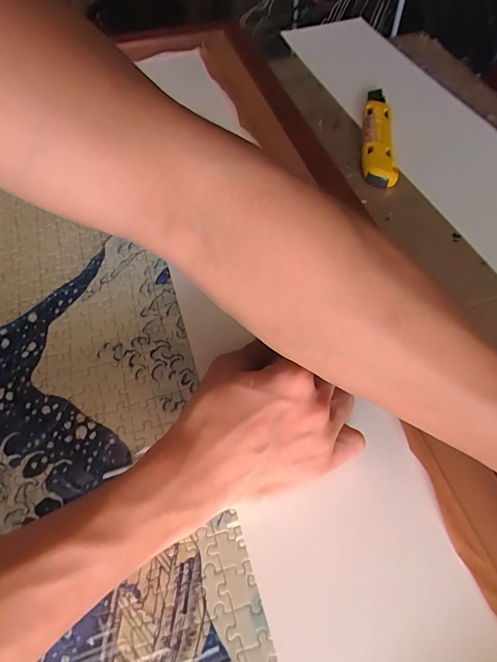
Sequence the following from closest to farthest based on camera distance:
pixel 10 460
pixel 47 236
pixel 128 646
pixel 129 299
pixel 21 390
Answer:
pixel 128 646 → pixel 10 460 → pixel 21 390 → pixel 129 299 → pixel 47 236

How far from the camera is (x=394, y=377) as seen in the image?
0.571 ft

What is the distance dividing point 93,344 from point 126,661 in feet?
0.647

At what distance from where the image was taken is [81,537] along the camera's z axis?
186 mm

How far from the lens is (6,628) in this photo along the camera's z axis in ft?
0.553

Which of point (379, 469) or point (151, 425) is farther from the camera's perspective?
point (151, 425)

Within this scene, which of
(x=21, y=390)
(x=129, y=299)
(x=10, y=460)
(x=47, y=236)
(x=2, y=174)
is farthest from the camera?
(x=47, y=236)

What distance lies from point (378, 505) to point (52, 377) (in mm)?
239

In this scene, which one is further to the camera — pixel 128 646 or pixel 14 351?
pixel 14 351

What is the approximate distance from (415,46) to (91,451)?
0.632 meters

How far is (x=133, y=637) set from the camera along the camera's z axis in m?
0.214

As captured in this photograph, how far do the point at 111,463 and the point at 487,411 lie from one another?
0.216m

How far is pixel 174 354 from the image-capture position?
30.2 cm

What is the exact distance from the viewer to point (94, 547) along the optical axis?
0.610 feet

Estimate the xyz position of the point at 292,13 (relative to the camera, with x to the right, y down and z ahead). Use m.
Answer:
(0.141, -1.015, 1.284)

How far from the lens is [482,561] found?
0.226 m

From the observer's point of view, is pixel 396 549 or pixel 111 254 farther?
pixel 111 254

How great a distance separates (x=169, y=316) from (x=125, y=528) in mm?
167

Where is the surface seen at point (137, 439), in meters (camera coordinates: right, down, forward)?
(-0.075, 0.073, 0.270)

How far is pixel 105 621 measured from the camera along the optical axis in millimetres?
218

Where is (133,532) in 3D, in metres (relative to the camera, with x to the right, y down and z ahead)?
(-0.055, 0.097, 0.192)

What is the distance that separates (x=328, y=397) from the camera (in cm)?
23.5

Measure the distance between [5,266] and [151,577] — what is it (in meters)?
0.278
